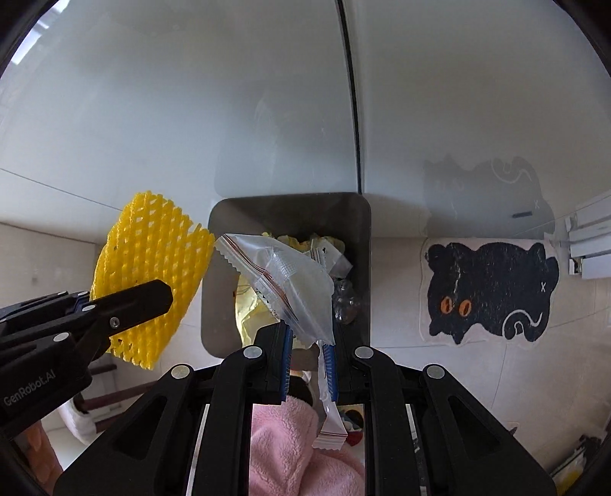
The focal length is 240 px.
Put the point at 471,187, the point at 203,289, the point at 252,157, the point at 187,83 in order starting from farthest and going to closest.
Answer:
1. the point at 203,289
2. the point at 471,187
3. the point at 252,157
4. the point at 187,83

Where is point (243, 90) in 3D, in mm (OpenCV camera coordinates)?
(-33, -86, 101)

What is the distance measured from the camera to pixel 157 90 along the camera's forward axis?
87 mm

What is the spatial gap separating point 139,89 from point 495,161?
264 millimetres

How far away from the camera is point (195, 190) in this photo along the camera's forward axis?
0.253 m

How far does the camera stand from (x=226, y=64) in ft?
0.263

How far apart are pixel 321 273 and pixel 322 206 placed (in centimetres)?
18.6

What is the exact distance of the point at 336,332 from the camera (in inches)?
3.56

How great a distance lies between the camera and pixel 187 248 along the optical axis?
0.119 meters

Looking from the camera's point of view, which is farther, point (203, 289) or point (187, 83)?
point (203, 289)

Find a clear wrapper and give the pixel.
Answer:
(290,282)

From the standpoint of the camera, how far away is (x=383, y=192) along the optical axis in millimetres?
250

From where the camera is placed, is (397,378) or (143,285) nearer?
(397,378)

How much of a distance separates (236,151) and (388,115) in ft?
0.382

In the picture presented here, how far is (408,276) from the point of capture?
1.837 ft

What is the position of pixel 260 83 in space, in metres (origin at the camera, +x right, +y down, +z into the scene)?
(-0.023, -0.086, 0.097)

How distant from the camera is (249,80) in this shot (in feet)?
0.308

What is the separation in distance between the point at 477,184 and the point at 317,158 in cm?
17.6
